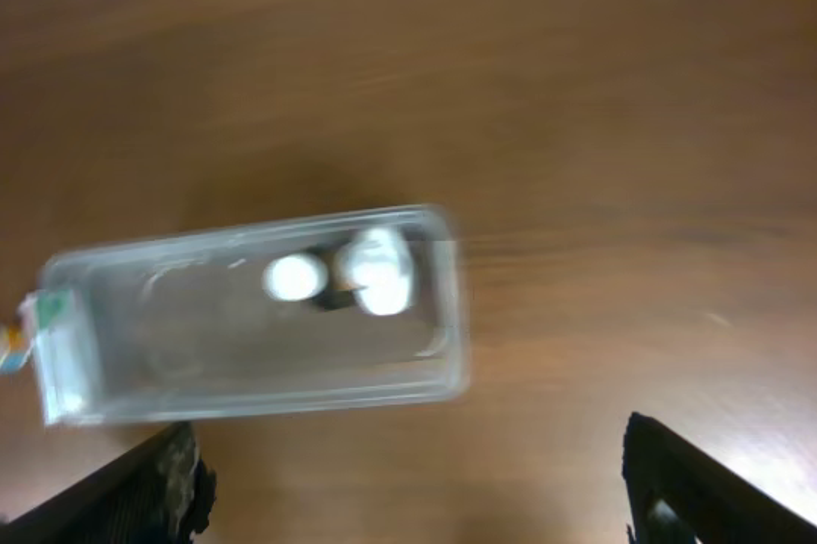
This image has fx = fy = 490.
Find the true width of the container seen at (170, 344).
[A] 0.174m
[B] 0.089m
A
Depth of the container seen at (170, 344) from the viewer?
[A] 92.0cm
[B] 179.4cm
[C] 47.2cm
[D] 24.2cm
C
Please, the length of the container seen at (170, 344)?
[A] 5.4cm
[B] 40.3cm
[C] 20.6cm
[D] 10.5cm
B
